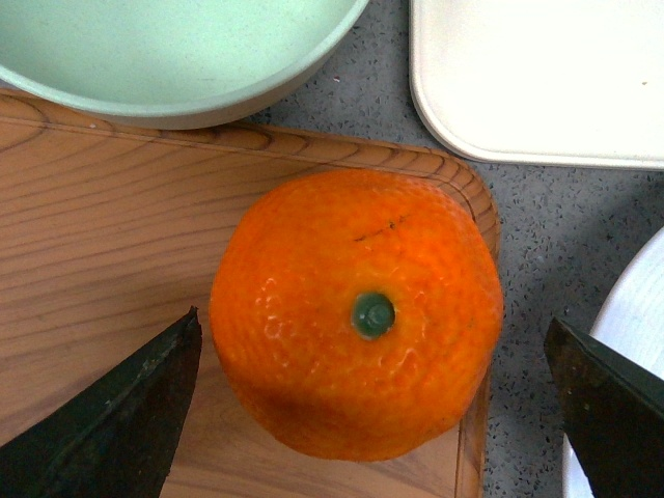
| the orange at (x=353, y=312) grip opening | 6 centimetres |
| camera-to-orange at (x=353, y=312) distance | 8 centimetres |
